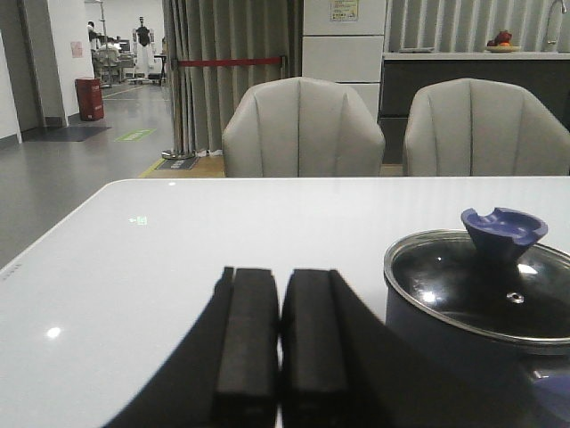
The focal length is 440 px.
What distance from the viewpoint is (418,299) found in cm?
32.5

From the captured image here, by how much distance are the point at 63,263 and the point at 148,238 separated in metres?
0.113

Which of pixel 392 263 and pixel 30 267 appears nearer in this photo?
pixel 392 263

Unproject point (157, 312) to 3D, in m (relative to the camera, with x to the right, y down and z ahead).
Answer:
(-0.135, 0.125, 0.462)

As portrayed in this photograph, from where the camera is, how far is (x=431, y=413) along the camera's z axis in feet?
0.214

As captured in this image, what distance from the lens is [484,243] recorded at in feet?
1.083

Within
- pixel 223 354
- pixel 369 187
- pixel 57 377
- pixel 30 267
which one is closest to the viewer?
pixel 223 354

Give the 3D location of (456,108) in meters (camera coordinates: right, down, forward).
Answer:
(0.514, -0.258, 1.323)

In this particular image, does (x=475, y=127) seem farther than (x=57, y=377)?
Yes

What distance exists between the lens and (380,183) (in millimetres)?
873

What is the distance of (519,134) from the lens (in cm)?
128.8

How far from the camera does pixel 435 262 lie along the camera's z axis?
1.230ft

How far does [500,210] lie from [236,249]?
348 millimetres

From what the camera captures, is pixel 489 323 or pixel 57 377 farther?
pixel 57 377

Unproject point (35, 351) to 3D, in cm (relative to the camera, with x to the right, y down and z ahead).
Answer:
(-23.1, 14.5, 40.5)

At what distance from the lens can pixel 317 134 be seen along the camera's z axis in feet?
4.418

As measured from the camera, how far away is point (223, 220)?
0.695m

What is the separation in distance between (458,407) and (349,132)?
126.1cm

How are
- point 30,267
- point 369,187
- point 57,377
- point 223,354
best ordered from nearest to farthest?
point 223,354 → point 57,377 → point 30,267 → point 369,187

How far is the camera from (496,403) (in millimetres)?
69

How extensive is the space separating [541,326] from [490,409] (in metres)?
0.261

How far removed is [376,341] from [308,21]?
9.988 feet

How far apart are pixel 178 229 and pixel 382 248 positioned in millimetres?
304
